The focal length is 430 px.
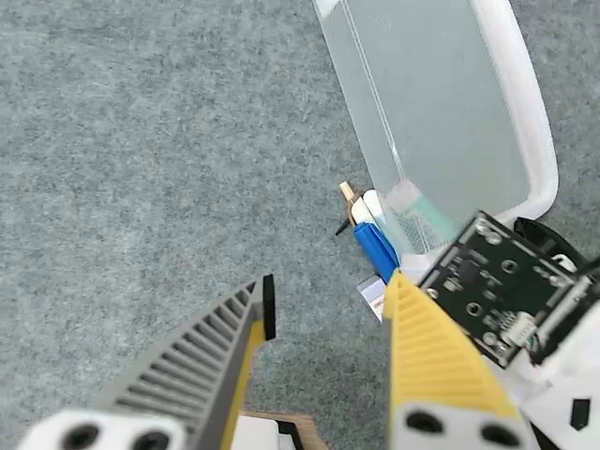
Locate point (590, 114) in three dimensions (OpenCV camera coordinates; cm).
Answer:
(19.4, -6.8, 27.7)

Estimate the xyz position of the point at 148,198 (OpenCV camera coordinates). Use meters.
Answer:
(-0.085, -0.013, 0.256)

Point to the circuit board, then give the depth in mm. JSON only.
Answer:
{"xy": [487, 280], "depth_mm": 147}

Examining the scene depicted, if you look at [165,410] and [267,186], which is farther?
[267,186]

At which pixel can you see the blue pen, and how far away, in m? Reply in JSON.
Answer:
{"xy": [375, 247], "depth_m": 0.252}

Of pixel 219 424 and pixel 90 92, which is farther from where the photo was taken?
pixel 90 92

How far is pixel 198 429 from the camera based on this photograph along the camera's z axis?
0.243 feet

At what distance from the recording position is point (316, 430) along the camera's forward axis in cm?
27.0

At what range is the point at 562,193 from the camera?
10.92 inches

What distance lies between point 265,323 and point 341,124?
17.4 centimetres

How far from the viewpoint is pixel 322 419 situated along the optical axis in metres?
0.270

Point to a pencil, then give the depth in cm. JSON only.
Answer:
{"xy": [349, 193], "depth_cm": 26.6}

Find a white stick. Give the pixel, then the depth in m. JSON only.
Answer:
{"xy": [371, 202], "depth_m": 0.262}

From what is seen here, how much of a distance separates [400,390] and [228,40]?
0.230 meters

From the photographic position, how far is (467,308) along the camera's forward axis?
5.87 inches

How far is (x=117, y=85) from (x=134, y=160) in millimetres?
45

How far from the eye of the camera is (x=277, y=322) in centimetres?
26.4

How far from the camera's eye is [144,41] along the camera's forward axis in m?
0.252

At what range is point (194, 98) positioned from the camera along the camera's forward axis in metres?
0.256

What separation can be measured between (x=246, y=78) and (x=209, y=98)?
0.083 feet

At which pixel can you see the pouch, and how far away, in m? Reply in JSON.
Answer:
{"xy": [442, 102], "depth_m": 0.266}
